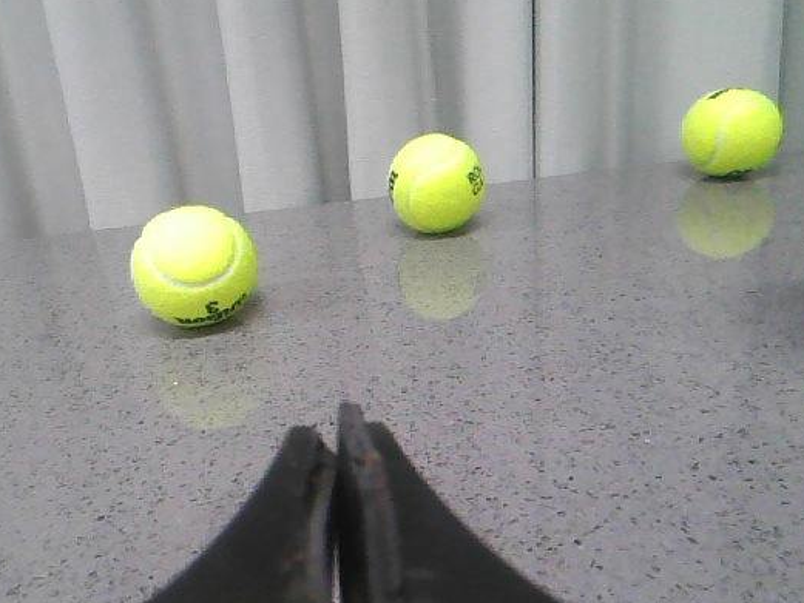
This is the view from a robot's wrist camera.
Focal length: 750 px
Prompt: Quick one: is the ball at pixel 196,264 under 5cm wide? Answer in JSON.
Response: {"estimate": false}

